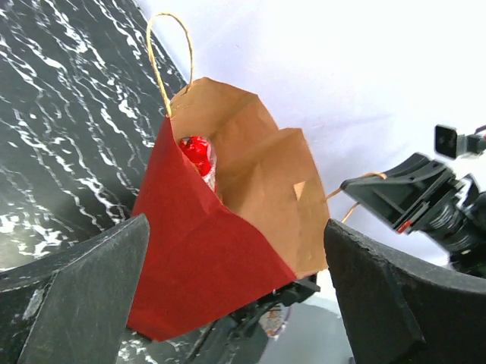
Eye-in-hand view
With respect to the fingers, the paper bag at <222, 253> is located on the left.
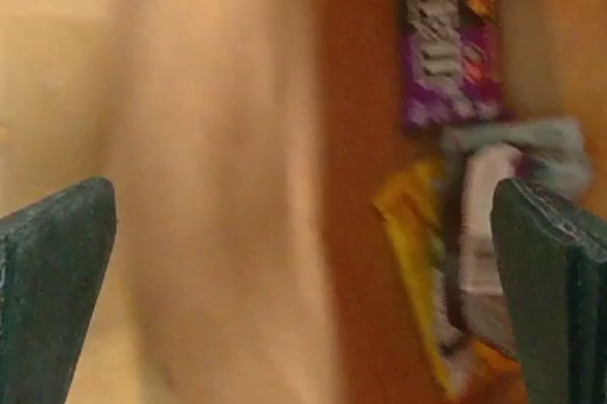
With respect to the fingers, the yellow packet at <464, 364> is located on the right.
